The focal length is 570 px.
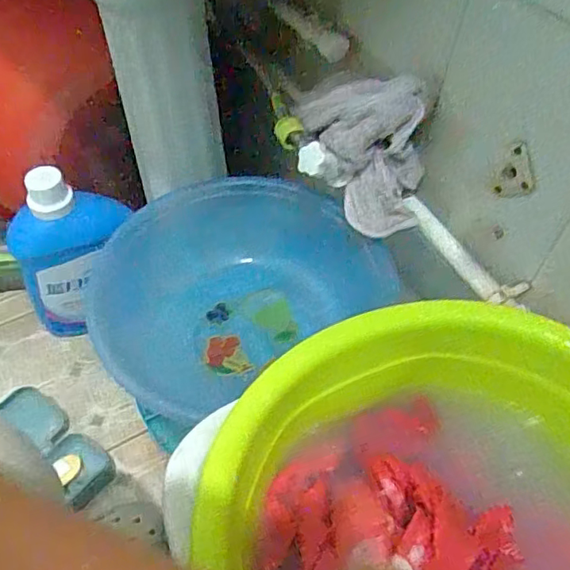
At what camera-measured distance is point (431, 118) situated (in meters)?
0.636

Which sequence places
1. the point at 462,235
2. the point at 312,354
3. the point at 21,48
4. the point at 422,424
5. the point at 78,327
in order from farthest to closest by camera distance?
the point at 78,327, the point at 21,48, the point at 462,235, the point at 422,424, the point at 312,354

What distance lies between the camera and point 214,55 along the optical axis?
75.3cm

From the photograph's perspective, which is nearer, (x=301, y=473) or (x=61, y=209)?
(x=301, y=473)

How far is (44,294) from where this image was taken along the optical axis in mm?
852

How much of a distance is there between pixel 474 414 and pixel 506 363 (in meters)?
0.047

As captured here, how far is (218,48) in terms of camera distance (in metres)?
0.741

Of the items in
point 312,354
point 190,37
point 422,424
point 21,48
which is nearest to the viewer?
point 312,354

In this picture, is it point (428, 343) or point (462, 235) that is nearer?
point (428, 343)

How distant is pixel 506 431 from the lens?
436 mm

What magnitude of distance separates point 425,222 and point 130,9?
0.435 metres

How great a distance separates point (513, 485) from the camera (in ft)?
1.410

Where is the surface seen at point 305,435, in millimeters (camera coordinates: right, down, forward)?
(16, 116, 438)

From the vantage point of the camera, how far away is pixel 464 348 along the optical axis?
440 mm

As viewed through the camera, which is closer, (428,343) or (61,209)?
(428,343)

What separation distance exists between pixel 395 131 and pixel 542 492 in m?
0.357

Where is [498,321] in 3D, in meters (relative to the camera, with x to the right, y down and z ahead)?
(0.161, 0.028, 0.429)

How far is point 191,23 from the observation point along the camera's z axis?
0.708 m

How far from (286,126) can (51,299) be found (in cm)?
45.7

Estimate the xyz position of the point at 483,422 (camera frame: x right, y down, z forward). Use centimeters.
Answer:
(15.4, 10.7, 44.3)

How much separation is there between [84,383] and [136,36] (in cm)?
51.4

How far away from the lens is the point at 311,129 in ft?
2.105

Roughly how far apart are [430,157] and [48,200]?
1.608 ft
